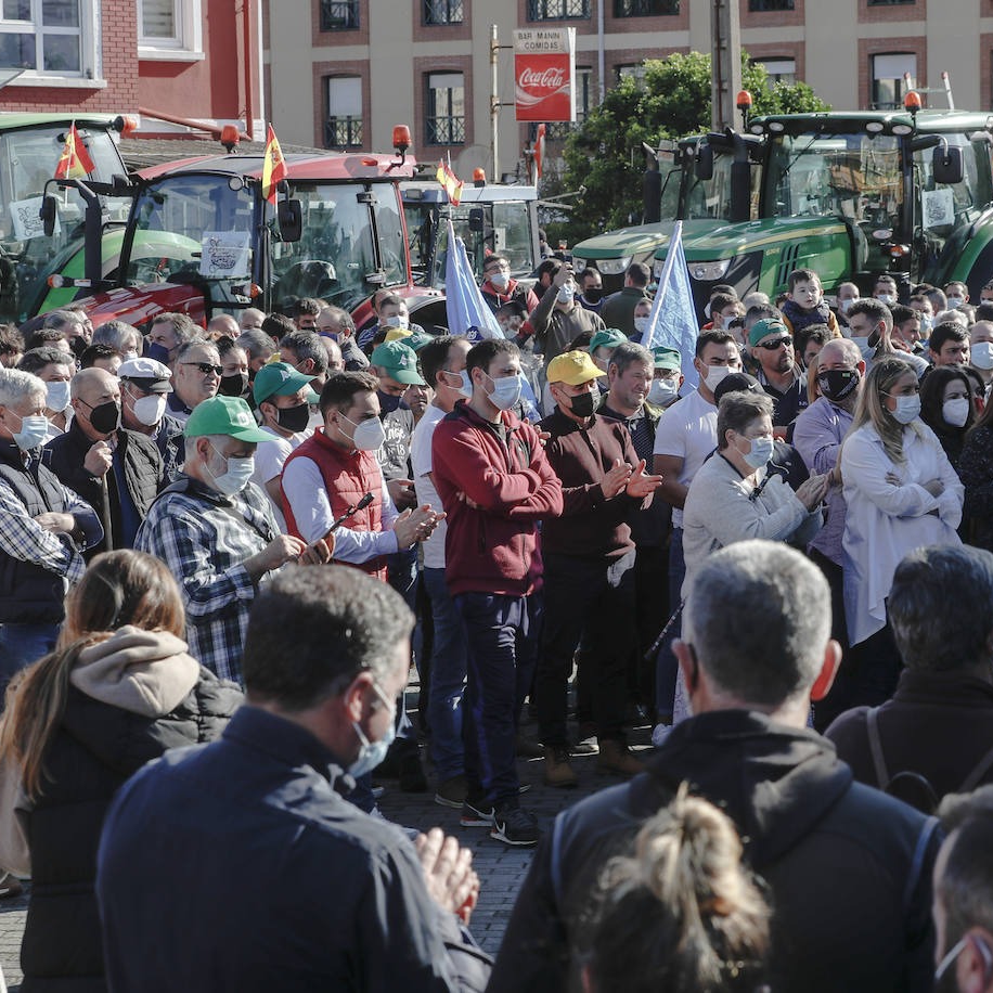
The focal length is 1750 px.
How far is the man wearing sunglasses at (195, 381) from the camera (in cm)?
805.5
